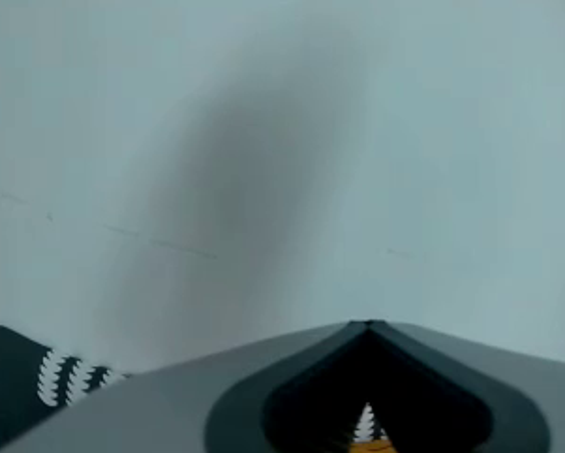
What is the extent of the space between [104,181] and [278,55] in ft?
1.10

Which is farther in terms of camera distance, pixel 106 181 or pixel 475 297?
pixel 475 297

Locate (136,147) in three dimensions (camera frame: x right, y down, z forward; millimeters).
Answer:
(-229, -114, 427)

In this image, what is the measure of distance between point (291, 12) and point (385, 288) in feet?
1.70

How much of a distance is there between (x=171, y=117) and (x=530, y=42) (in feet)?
2.62

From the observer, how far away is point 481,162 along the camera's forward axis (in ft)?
1.54

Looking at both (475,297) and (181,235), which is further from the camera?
(475,297)

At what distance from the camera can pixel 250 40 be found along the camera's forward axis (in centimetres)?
40.4

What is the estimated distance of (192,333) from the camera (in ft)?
1.62

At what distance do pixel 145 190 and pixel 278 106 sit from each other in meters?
0.24

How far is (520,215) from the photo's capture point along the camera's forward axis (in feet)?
1.65

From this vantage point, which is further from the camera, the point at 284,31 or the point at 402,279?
the point at 402,279

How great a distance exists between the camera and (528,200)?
1.630ft

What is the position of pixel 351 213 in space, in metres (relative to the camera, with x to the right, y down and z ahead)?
(0.116, -0.021, 0.472)

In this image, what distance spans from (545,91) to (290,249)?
713 mm

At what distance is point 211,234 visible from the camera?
18.21 inches

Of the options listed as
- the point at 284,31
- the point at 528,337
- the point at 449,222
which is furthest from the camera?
the point at 528,337

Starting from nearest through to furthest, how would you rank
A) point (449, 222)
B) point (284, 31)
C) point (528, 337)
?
point (284, 31), point (449, 222), point (528, 337)

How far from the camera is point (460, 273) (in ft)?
1.69

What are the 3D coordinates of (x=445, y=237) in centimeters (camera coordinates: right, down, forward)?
(31.6, 2.9, 49.6)

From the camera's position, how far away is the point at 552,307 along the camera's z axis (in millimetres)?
571

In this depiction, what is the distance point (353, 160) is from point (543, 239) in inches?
21.98

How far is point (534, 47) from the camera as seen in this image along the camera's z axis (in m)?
0.42
